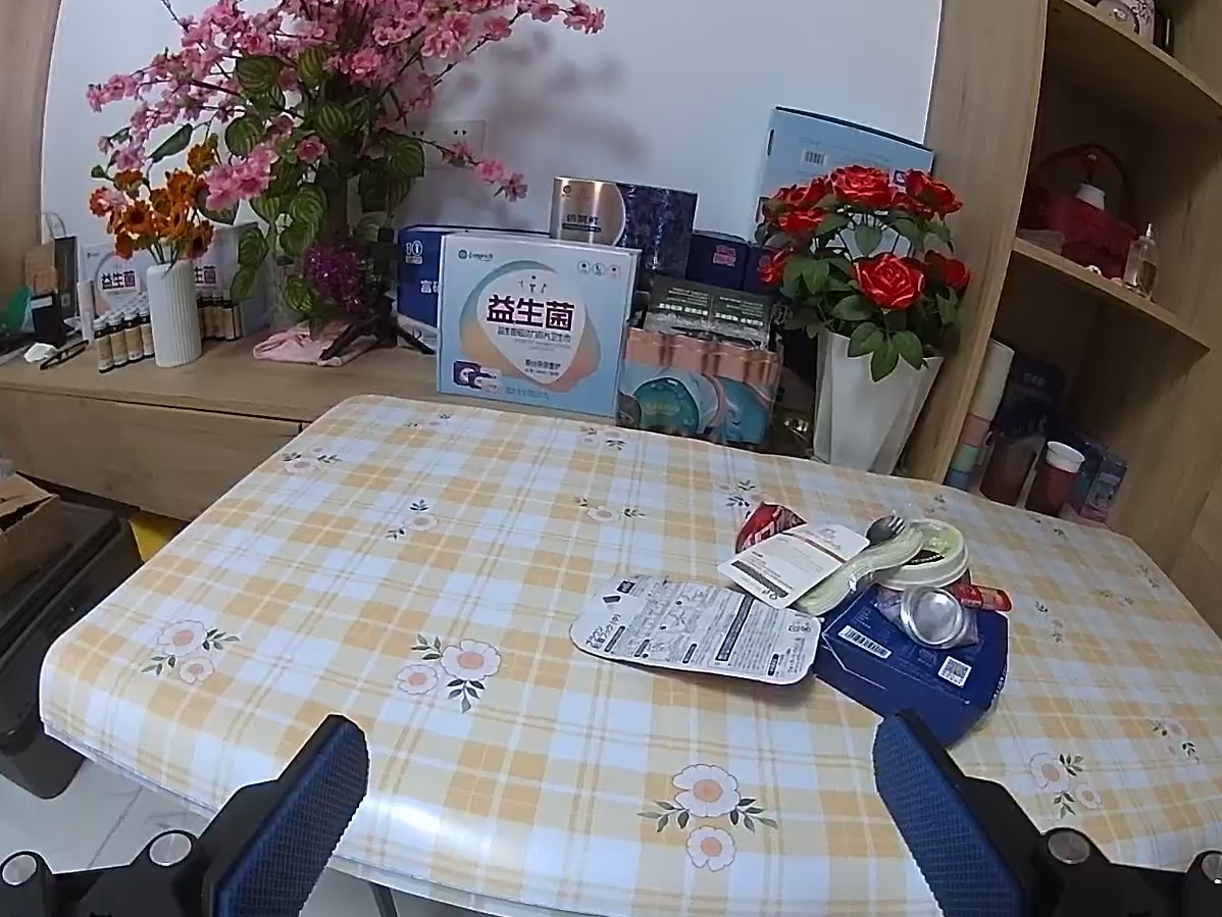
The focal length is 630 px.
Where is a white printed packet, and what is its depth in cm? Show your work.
Position in the image: (692, 628)
Opposite edges: (580, 612), (818, 645)
Size in the image = sqrt((818 - 580)**2 + (645 - 612)**2) = 240 px
True size ~ 17.3 cm
Distance from the camera = focal length * true size / size in the image = 630 * 17.3 / 240 = 45.4 cm
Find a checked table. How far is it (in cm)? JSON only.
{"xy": [375, 593], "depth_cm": 44.9}
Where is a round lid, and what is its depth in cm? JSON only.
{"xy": [926, 551], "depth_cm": 45.8}
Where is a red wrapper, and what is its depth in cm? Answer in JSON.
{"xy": [763, 521], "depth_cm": 51.9}
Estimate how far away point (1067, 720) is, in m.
0.409
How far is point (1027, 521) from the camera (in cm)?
74.4
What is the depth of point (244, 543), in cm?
47.5
